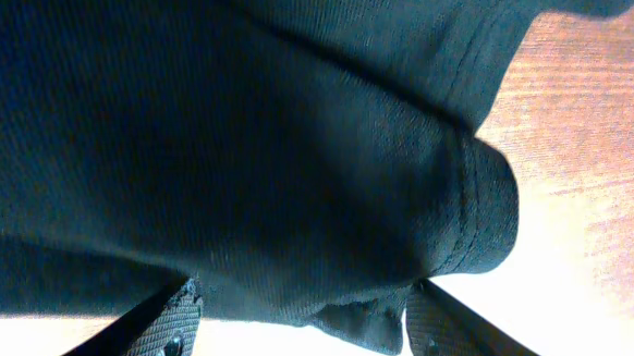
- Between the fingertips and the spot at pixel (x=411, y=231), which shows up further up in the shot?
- the spot at pixel (x=411, y=231)
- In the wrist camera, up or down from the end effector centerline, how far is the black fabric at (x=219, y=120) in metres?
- 0.049 metres up
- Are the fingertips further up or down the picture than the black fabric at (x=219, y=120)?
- down
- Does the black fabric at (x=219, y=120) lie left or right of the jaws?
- left
